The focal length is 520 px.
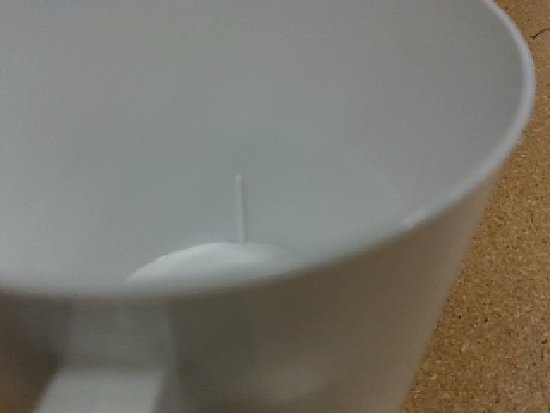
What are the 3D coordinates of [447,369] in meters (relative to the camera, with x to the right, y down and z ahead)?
(0.063, 0.063, 0.204)

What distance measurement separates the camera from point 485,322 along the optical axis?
217 mm

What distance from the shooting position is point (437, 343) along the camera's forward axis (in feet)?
0.69

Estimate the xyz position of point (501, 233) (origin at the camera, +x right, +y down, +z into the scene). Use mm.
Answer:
(102, 13, 248)

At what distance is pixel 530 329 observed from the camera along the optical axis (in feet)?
0.70

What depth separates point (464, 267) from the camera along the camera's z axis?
236 mm

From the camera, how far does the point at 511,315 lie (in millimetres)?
218

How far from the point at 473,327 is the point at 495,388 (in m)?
0.03

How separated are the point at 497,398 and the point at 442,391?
0.064 feet

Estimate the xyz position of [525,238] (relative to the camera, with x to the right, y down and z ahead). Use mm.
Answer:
(111, 15, 245)

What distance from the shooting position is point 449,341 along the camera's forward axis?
0.694 ft

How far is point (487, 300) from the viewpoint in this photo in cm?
22.4

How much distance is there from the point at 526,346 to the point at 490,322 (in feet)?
0.05

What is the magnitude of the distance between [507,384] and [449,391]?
2.2 cm

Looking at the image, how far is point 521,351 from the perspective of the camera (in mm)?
206

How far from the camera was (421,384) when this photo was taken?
200mm
